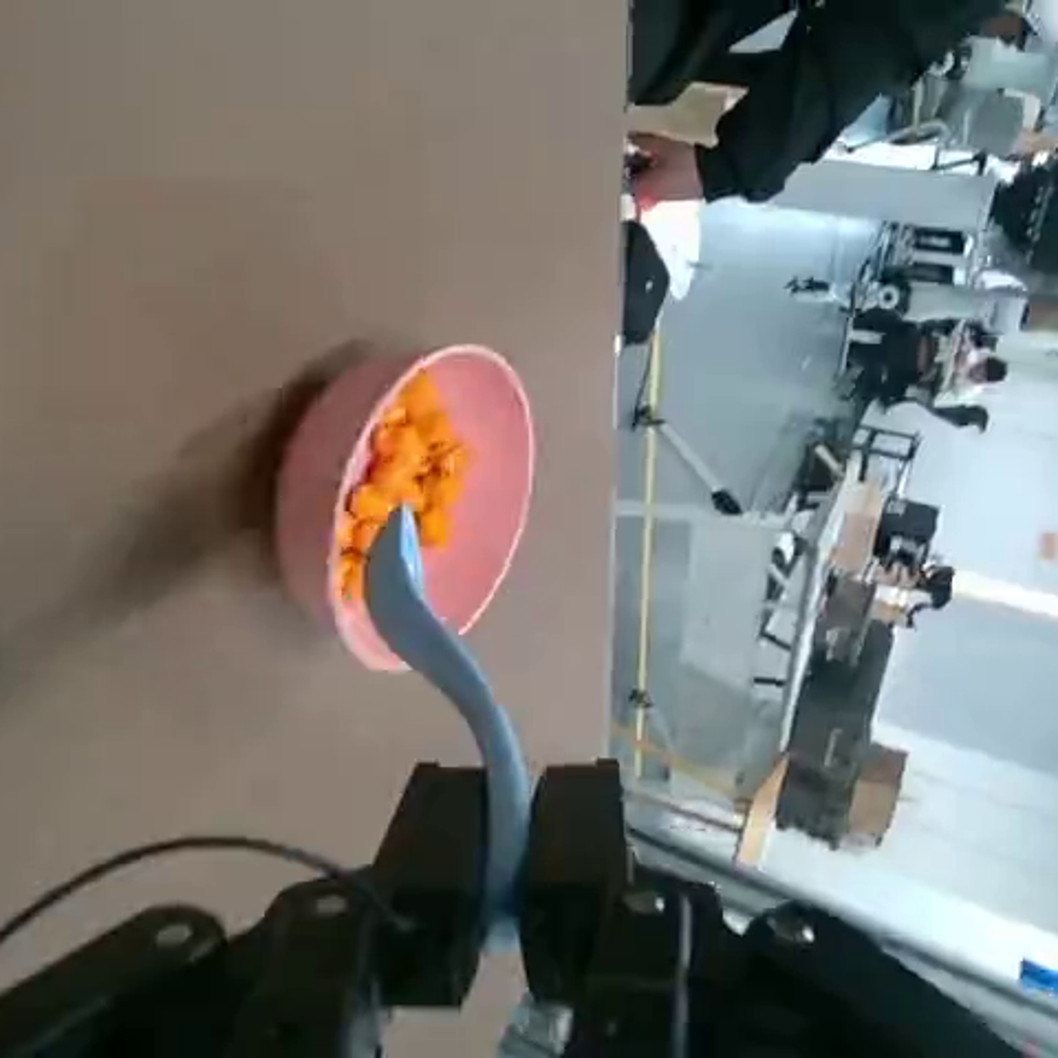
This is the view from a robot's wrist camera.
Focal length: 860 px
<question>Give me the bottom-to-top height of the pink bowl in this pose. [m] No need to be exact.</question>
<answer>It's 0.06 m tall.</answer>
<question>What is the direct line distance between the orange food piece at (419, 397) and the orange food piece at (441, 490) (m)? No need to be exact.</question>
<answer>approx 0.05 m</answer>
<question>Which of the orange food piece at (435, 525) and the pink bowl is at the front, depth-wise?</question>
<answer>It looks like the pink bowl is nearer.</answer>
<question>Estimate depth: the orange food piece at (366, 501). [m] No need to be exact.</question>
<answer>Somewhere near 0.36 m.</answer>
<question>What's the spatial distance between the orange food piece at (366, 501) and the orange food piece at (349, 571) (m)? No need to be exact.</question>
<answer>0.03 m or so.</answer>
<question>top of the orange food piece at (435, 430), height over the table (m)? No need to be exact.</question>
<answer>It reaches 0.03 m.</answer>
